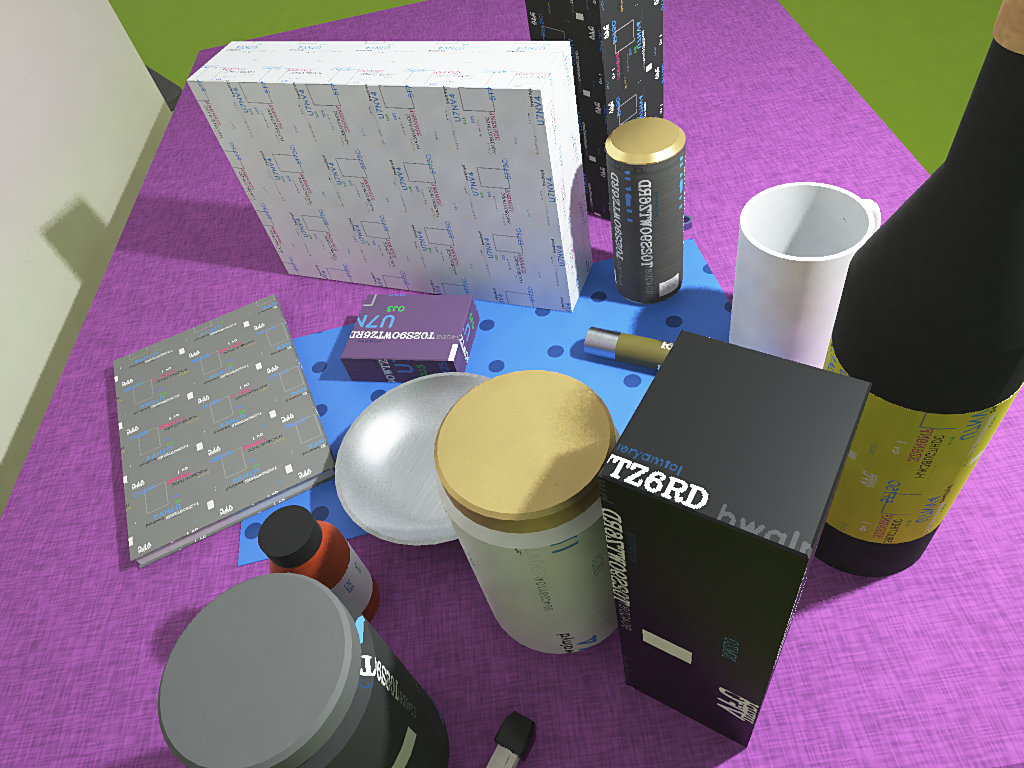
> Is the camera closer to the jar @ (293, 686) than to the battery @ (626, 347)? True or false?
True.
> When you look at this photo, can you tell me which of the two, the box @ (721, 520) or the spot at (12, 735), is positioned farther away from the camera that took it?
The spot at (12, 735).
> At what distance from the camera does the bottle @ (317, 556) appear? A rough figure will do.
About 376 mm.
> From the camera, how far is the spot at (366, 467)? A rough figure will do.
About 489 mm.
> Quick one: depth of the spot at (411, 399)? A rough figure will do.
About 514 mm.
> Which is closer to the camera if you compare the spot at (770, 553) and the spot at (155, 425)?
The spot at (770, 553).
> i need the depth for the spot at (757, 400)
A rough figure will do.
About 235 mm.
> Estimate depth: the spot at (173, 629). A rough figure will do.
About 449 mm.
